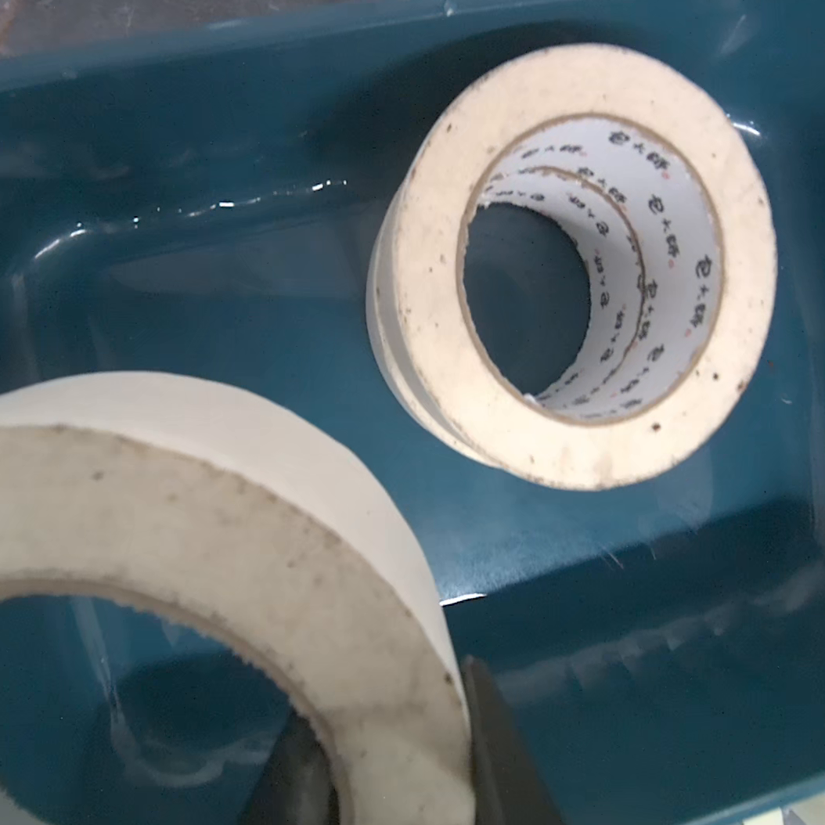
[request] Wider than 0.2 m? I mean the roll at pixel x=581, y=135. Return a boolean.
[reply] False
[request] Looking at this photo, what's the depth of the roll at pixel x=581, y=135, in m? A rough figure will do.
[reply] 0.15 m.
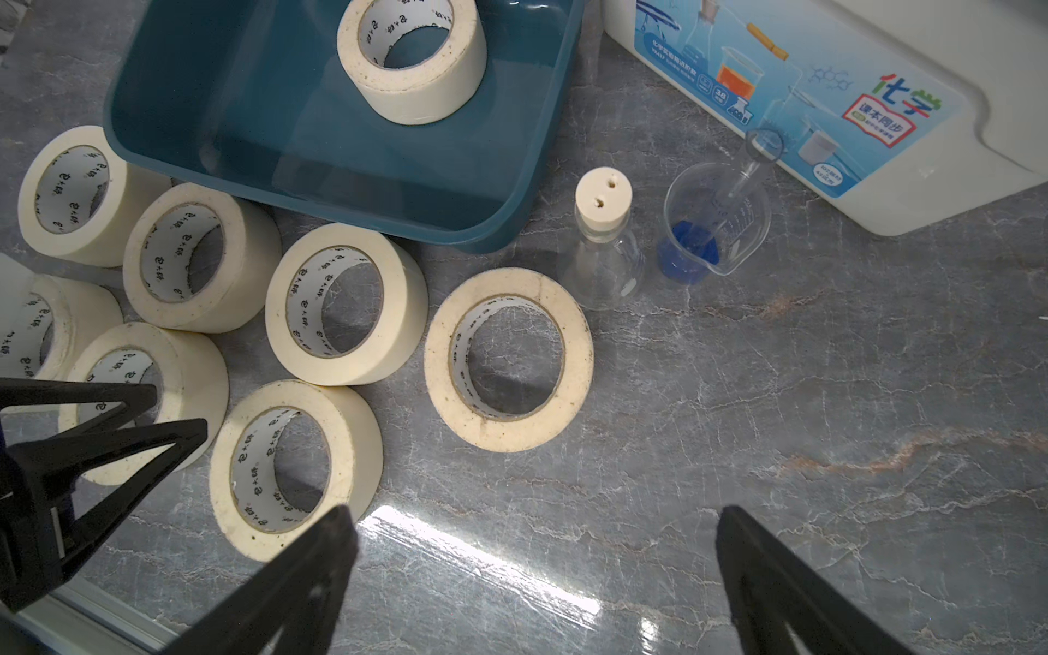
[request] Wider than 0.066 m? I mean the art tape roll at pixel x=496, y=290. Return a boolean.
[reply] True
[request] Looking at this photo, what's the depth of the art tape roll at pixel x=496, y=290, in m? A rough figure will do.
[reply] 0.26 m.
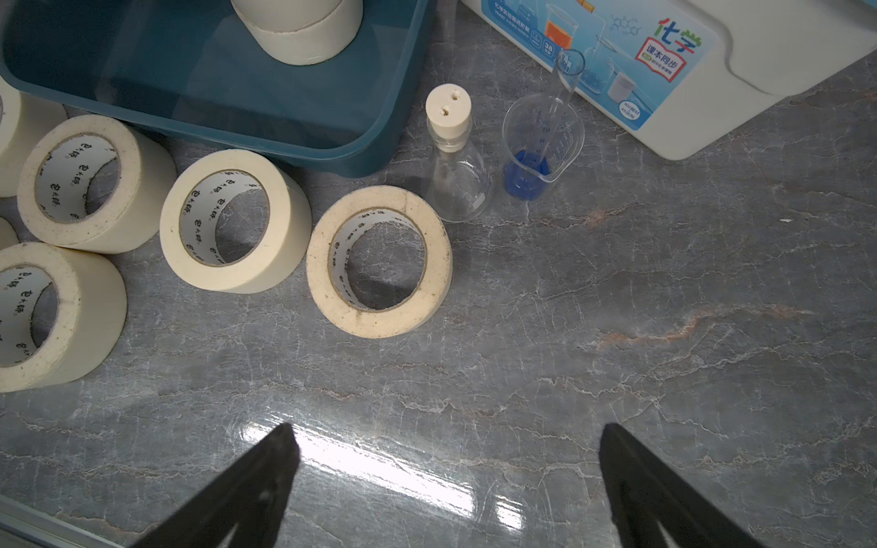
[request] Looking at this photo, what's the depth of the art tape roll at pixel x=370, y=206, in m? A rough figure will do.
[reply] 0.26 m.
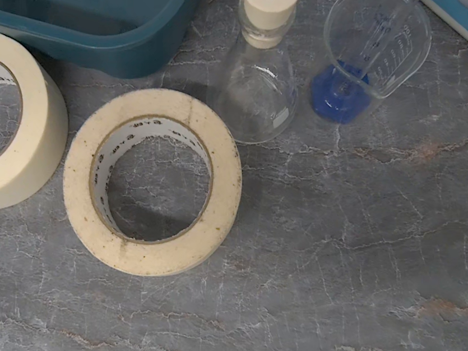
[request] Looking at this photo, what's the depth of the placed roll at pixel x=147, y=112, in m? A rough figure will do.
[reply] 0.25 m.
